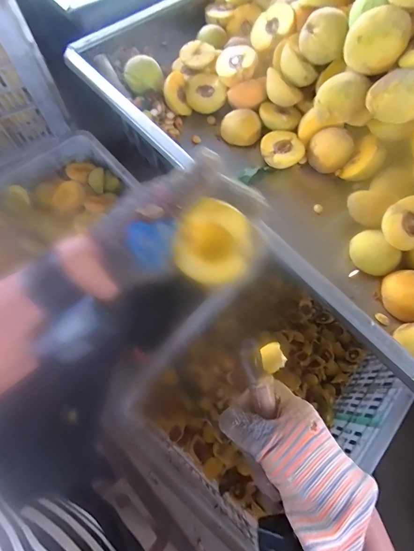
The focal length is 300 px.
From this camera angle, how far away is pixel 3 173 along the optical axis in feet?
2.230

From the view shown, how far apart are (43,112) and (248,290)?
609 mm

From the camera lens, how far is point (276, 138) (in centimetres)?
46.5

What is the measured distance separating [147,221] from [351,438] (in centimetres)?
53.0

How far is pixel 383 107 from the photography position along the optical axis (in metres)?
0.360

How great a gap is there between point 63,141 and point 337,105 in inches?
23.22

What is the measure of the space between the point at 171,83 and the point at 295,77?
0.202 metres

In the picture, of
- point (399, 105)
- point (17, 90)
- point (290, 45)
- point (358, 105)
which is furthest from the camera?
point (17, 90)

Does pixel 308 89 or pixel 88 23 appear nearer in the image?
pixel 308 89

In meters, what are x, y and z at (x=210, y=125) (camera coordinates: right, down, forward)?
(0.006, -0.265, 0.525)

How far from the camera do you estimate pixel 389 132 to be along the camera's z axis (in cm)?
42.2

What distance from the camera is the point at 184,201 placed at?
22.7 cm

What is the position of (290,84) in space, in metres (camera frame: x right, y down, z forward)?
(0.130, -0.297, 0.463)

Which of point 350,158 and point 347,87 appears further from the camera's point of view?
point 350,158

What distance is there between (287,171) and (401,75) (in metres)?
0.178

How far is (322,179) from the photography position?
49.0 cm

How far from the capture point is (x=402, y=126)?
412mm

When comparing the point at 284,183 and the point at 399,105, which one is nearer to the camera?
the point at 399,105

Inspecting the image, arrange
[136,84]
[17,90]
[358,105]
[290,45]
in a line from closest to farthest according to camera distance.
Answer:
[358,105], [290,45], [136,84], [17,90]

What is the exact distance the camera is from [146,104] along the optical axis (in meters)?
0.499

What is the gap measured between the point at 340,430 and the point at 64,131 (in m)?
0.892

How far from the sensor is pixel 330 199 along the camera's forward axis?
0.494 meters

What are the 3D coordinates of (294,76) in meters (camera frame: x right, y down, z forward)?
(0.132, -0.301, 0.449)
